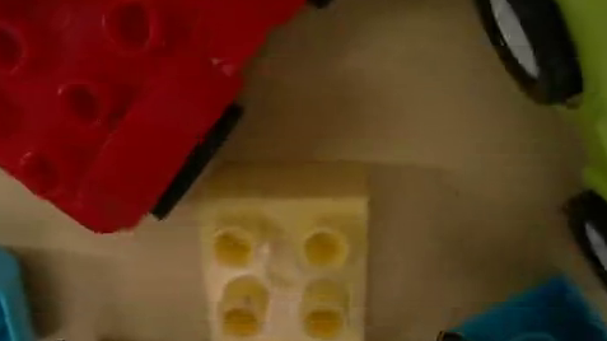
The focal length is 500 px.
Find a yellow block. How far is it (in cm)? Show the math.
Pixel: (285, 262)
Edge pixels: (201, 259), (366, 264)
Apparent size = √((366 − 201)² + (264 − 259)²) = 165 px
Real size ≈ 3.1 cm
Distance from the camera = focal length × real size ÷ apparent size = 500 × 3.1 ÷ 165 = 9.4 cm
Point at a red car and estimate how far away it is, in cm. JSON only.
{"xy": [127, 40], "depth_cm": 7.8}
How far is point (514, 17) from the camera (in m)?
0.073
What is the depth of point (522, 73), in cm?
8.0
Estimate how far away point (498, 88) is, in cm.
9.8
